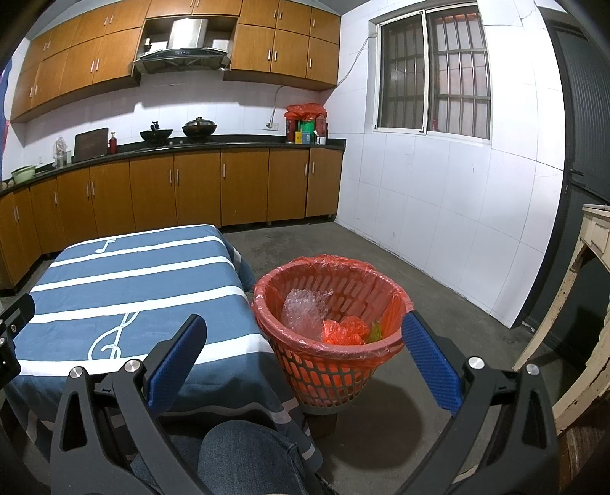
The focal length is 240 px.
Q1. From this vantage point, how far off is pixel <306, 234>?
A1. Depth: 205 cm.

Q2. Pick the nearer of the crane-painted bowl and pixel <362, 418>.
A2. I can't find the crane-painted bowl in this picture.

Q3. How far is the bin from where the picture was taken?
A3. Depth: 29 cm.

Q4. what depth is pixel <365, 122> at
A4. The depth is 180 cm.

